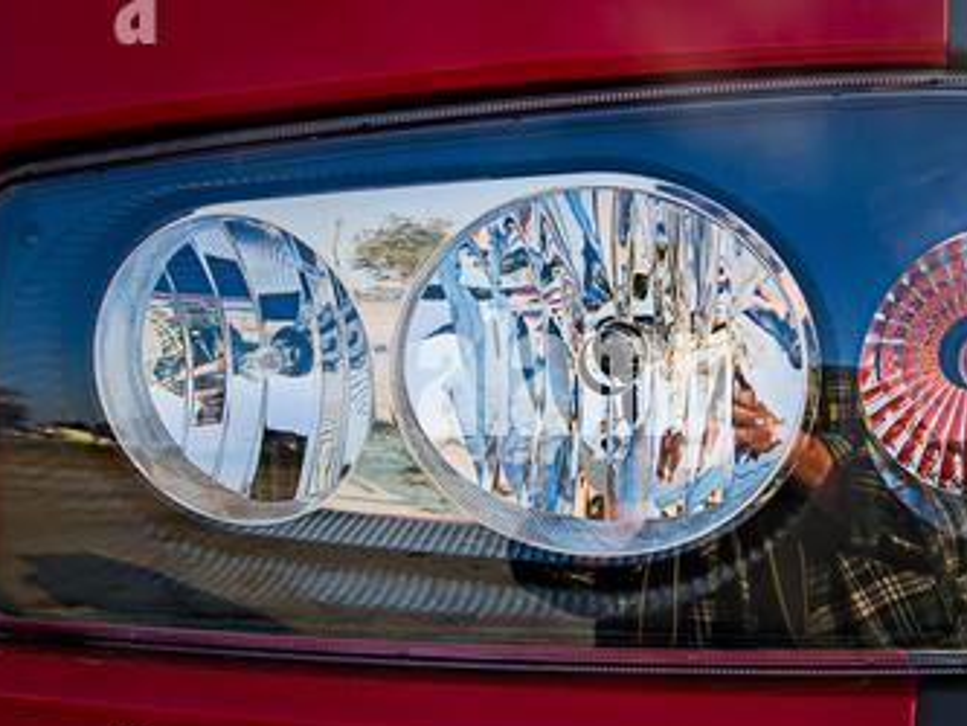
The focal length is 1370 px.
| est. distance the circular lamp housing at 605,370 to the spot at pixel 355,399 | 11.5cm |
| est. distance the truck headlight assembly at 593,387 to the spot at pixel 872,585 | 15.1cm |
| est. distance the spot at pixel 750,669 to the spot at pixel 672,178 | 21.7cm |
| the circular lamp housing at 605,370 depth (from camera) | 59.2cm |
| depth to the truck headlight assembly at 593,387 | 59.3cm |
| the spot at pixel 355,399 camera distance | 61.5cm |
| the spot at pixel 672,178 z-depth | 58.9cm |
